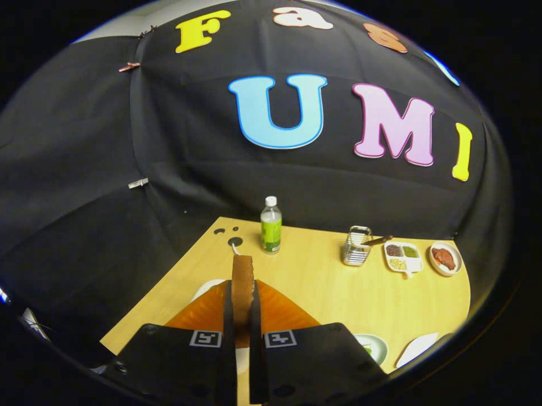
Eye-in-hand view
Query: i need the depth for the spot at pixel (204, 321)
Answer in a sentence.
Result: In camera coordinates, the spot at pixel (204, 321) has a depth of 75 mm.
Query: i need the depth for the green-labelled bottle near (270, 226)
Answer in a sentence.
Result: In camera coordinates, the green-labelled bottle near (270, 226) has a depth of 544 mm.
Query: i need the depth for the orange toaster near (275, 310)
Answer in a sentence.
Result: In camera coordinates, the orange toaster near (275, 310) has a depth of 93 mm.
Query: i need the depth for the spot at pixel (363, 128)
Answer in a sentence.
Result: In camera coordinates, the spot at pixel (363, 128) has a depth of 522 mm.
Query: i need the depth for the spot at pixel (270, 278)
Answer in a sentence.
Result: In camera coordinates, the spot at pixel (270, 278) has a depth of 490 mm.
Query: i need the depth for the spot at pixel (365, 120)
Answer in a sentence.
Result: In camera coordinates, the spot at pixel (365, 120) has a depth of 506 mm.
